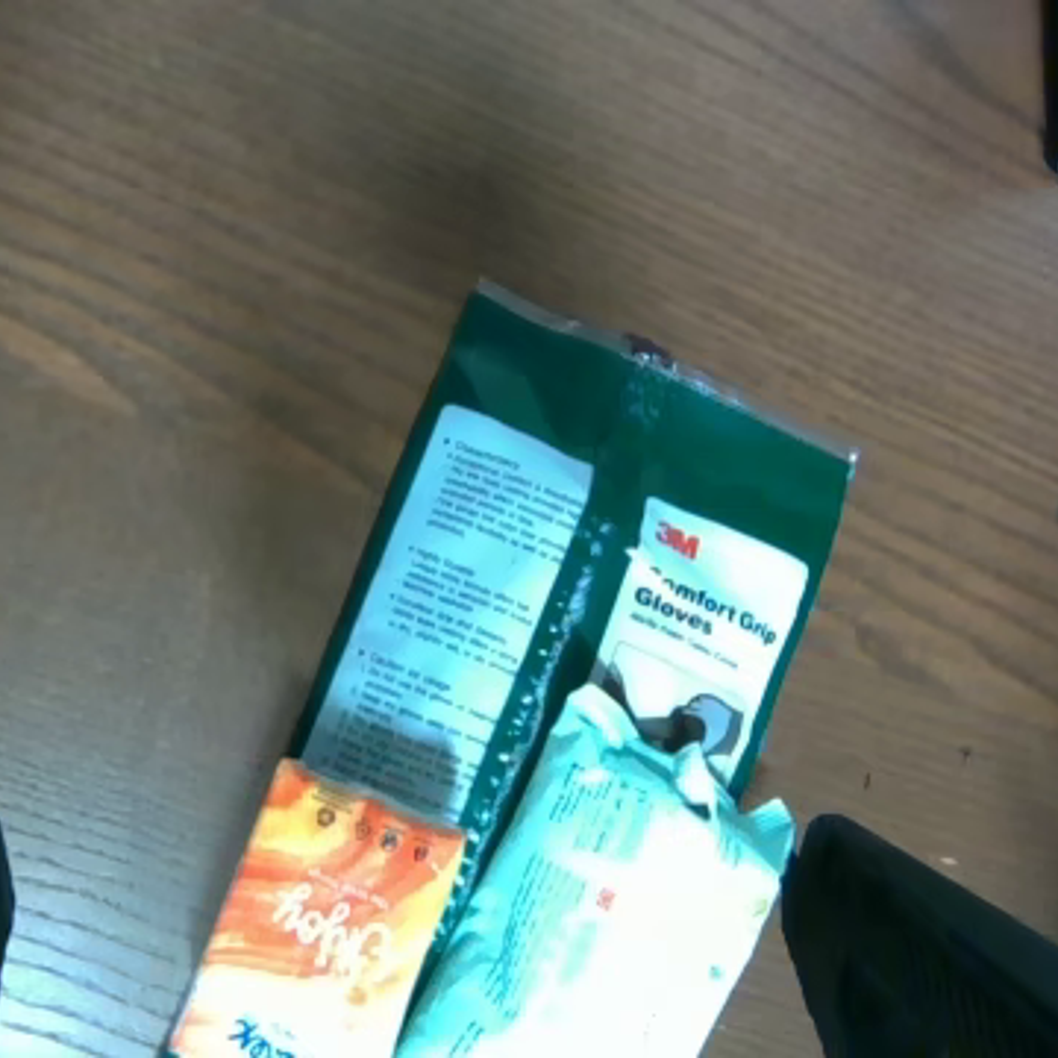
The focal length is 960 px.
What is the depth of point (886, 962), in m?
0.08
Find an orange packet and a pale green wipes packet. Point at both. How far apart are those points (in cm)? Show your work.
Orange packet: pixel (321, 936), depth ≈ 23.2 cm
Pale green wipes packet: pixel (624, 900), depth ≈ 24.8 cm
Offset in the image plane ≈ 7.8 cm
Depth offset = 24.8 − 23.2 = 1.6 cm
Straight-line distance = √(offset in the image plane² + depth offset²) = √(7.8² + 1.6²) = 8.0 cm
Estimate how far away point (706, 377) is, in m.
0.32
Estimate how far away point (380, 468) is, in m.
0.29
